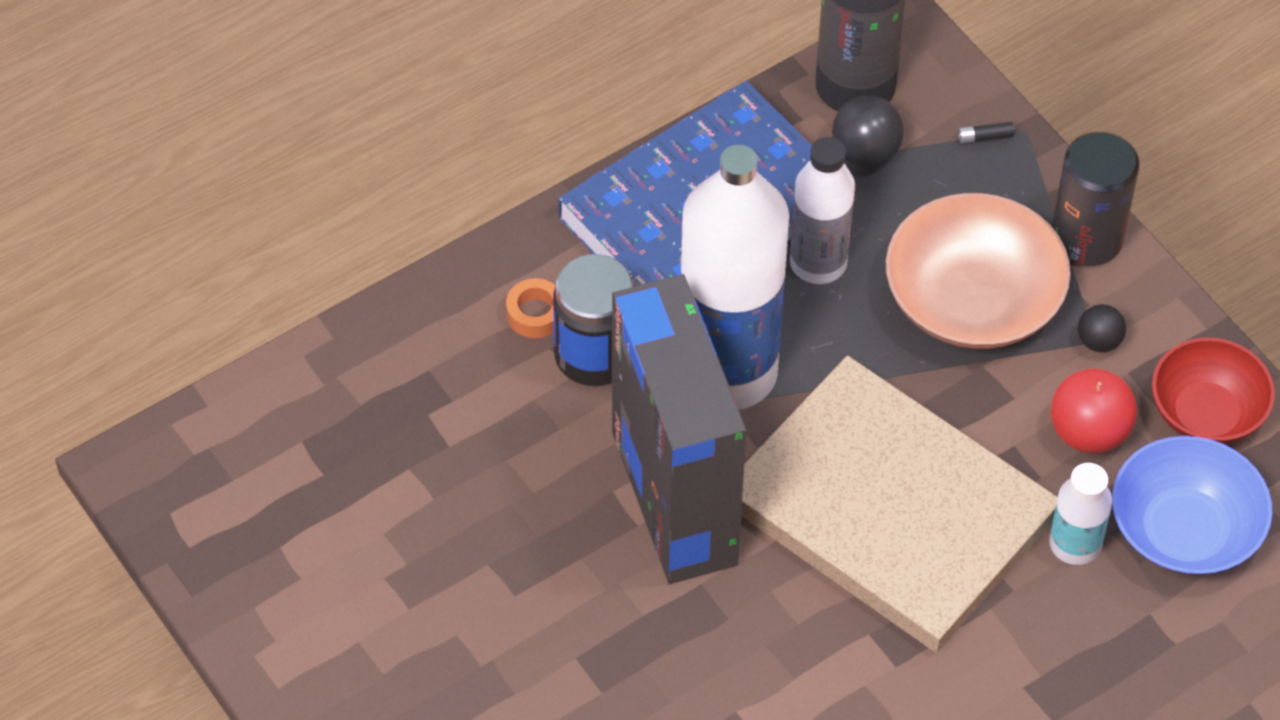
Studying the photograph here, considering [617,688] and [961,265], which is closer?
[617,688]

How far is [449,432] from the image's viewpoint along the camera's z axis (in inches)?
121.53

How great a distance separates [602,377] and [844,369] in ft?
0.696

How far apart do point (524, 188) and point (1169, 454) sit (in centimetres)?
143.0

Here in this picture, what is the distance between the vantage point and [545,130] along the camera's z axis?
4363 mm

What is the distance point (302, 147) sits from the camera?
4346 millimetres

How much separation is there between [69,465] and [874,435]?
0.699 m

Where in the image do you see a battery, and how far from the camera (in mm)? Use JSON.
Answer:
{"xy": [986, 132], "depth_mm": 3253}

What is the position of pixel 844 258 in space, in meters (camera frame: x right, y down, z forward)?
(0.183, -0.091, 3.162)

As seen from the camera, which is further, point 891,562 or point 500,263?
point 500,263

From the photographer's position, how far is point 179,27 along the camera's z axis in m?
4.447

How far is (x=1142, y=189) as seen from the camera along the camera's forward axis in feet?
14.173

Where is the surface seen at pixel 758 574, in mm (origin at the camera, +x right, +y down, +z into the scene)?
(101, 183, 3011)

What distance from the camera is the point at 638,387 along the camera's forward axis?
2899 mm

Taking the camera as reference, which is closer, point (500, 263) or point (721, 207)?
point (721, 207)

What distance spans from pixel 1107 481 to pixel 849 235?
0.356 m

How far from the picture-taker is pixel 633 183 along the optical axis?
3196 millimetres

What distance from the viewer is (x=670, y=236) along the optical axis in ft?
10.380
